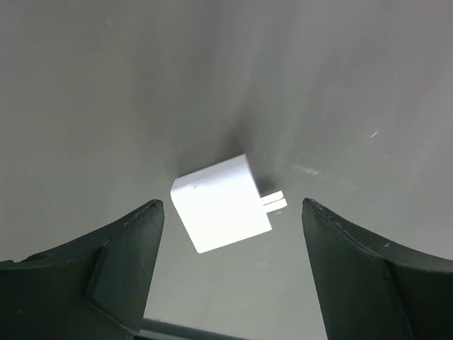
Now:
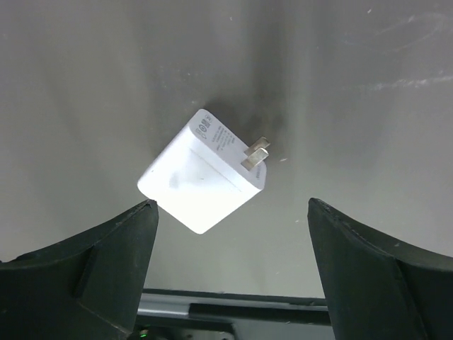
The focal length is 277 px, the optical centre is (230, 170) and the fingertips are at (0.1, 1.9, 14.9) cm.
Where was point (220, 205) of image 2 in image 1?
[234, 232]
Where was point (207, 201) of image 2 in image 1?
[224, 226]
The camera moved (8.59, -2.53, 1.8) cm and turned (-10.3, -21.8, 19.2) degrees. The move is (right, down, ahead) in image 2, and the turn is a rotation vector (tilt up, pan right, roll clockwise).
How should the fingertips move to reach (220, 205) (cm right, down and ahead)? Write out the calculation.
In image 1: (234, 232)
Lens distortion: small
Corrected for the turn = (234, 232) rotated by (10.3, 21.8, -19.2) degrees = (356, 161)
Disparity in x = 356 - 220 = 136 px
Pixels from centre = 356 - 230 = 126 px
Depth = (focal length * move right - pixels from centre * move ahead) / disparity = (277 * 8.59 - 126 * 1.8) / 136 = (2379.43 - 226.8) / 136 = 2152.63 / 136 = 15.8 cm
Right of the camera = (x - centre x) * depth / focal length = (220 - 230) * 15.8 / 277 = -0.6 cm
Down from the camera = (y - centre y) * depth / focal length = (205 - 170) * 15.8 / 277 = 2.0 cm
From the fingertips = (right, down, depth) - fingertips = (-0.6, 2.0, 15.8) - (0.1, 1.9, 14.9) = (-0.7, 0.1, 0.9) cm
If I closed now, would that point be between the fingertips? maybe
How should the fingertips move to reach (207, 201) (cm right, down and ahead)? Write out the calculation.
In image 1: (224, 226)
Lens distortion: small
Corrected for the turn = (224, 226) rotated by (10.3, 21.8, -19.2) degrees = (343, 158)
Disparity in x = 343 - 207 = 136 px
Pixels from centre = 343 - 230 = 113 px
Depth = (focal length * move right - pixels from centre * move ahead) / disparity = (277 * 8.59 - 113 * 1.8) / 136 = (2379.43 - 203.4) / 136 = 2176.03 / 136 = 16.0 cm
Right of the camera = (x - centre x) * depth / focal length = (207 - 230) * 16.0 / 277 = -1.3 cm
Down from the camera = (y - centre y) * depth / focal length = (201 - 170) * 16.0 / 277 = 1.8 cm
From the fingertips = (right, down, depth) - fingertips = (-1.3, 1.8, 16.0) - (0.1, 1.9, 14.9) = (-1.4, -0.1, 1.1) cm
If I closed now, would that point be between the fingertips? maybe
